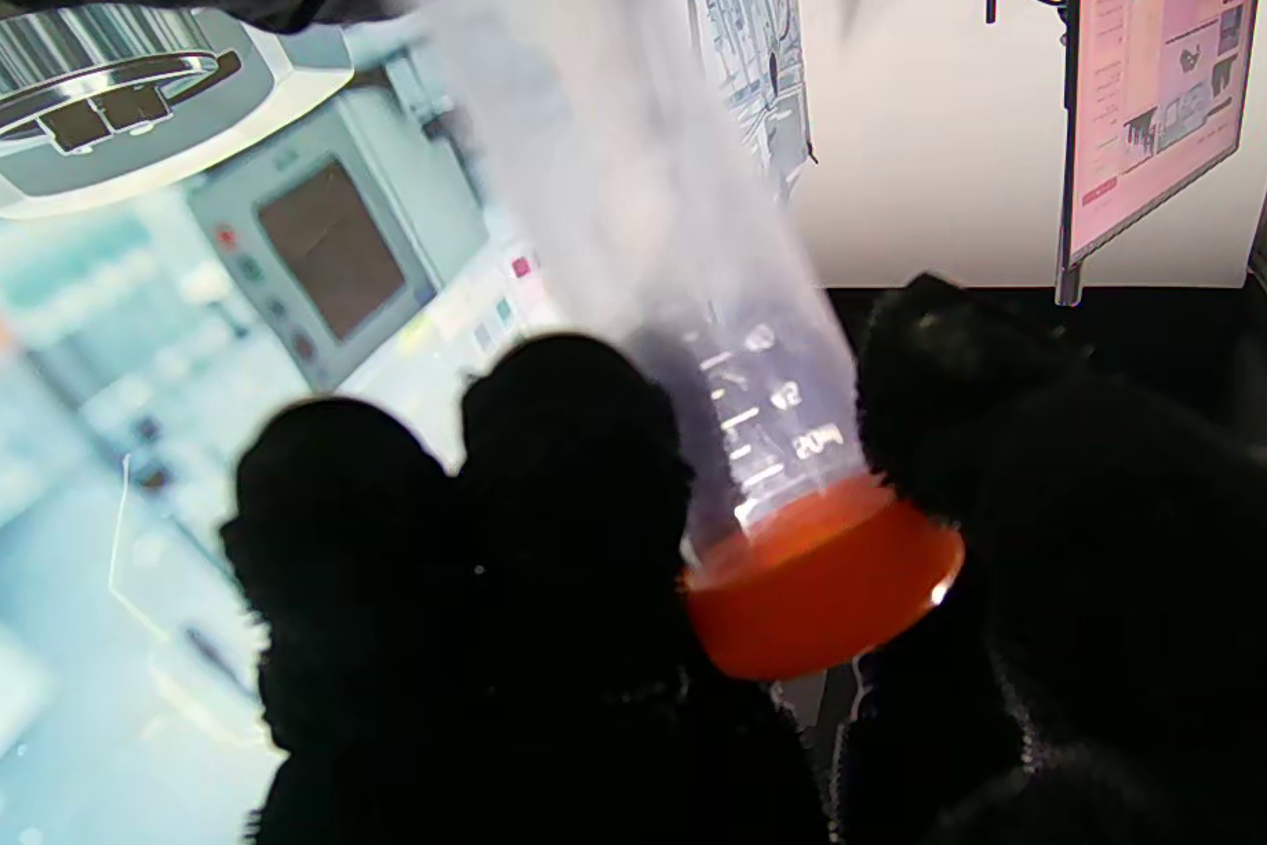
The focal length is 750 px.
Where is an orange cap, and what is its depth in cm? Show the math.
Location: (818, 585)
Edges: (788, 503), (863, 654)
Span in pixels = sqrt((863 - 788)^2 + (654 - 503)^2) = 169 px
Real span ≈ 2.2 cm
Depth = focal length * real span / span in pixels = 750 * 2.2 / 169 = 9.8 cm
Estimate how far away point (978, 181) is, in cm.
353.8
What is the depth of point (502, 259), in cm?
123.1
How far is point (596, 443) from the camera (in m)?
0.08
